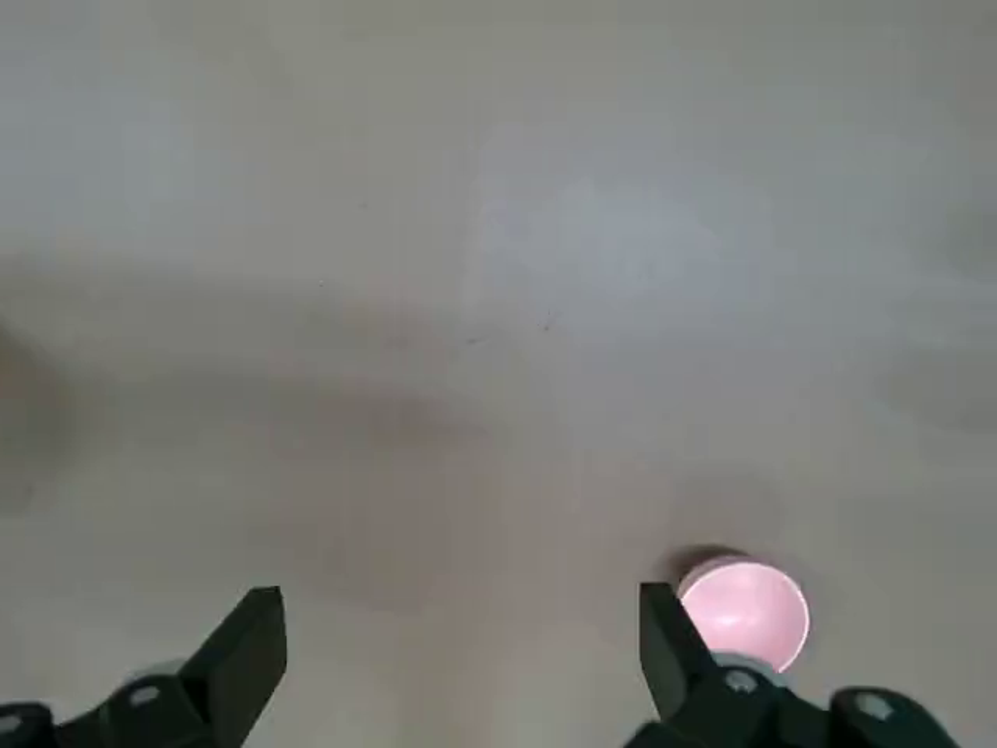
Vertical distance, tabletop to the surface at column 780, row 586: 1 inch
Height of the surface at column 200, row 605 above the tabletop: 0 inches
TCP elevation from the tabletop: 15 inches
